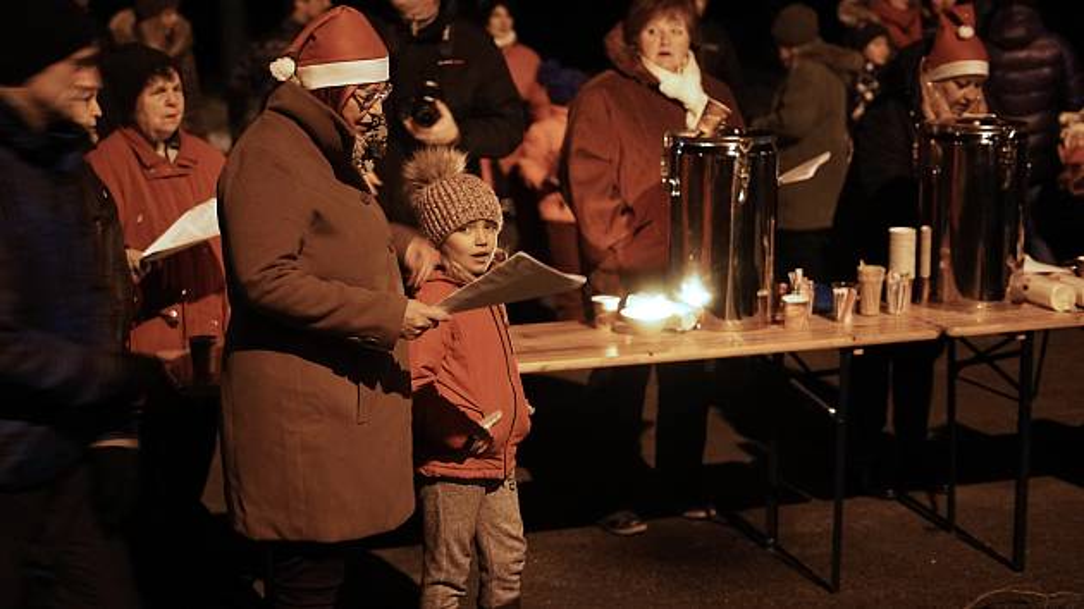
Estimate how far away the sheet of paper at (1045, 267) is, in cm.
596.5
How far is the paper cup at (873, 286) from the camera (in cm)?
551.2
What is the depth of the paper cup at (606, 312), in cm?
541.8
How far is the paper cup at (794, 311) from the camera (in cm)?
538.7
